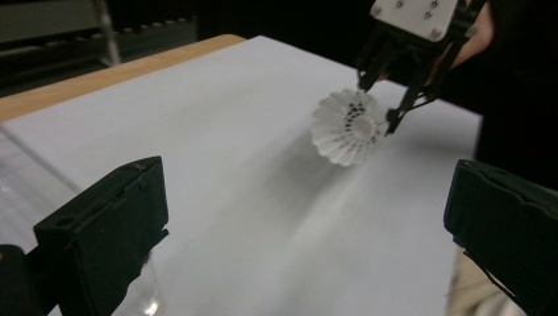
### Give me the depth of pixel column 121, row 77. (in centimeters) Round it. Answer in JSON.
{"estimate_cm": 49}

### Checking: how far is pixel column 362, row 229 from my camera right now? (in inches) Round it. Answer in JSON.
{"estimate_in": 11}

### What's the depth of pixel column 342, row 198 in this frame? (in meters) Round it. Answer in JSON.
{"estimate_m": 0.32}

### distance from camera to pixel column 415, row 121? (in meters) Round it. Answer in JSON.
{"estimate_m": 0.47}

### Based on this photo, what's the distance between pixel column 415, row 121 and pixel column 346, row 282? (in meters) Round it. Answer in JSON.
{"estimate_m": 0.33}

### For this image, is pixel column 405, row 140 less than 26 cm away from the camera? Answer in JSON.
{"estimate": false}

